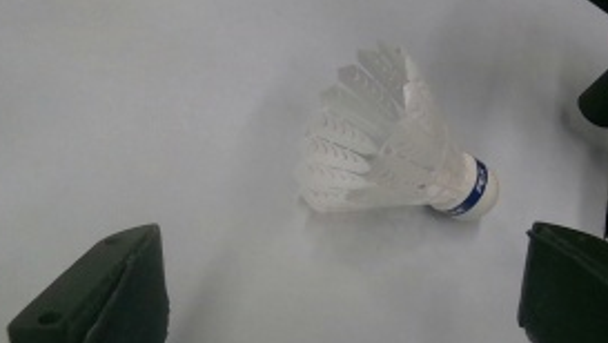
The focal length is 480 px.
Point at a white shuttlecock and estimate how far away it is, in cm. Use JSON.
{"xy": [384, 157], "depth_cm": 15.1}
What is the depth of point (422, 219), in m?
0.204
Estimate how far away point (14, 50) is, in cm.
17.4
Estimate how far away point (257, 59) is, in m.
0.213
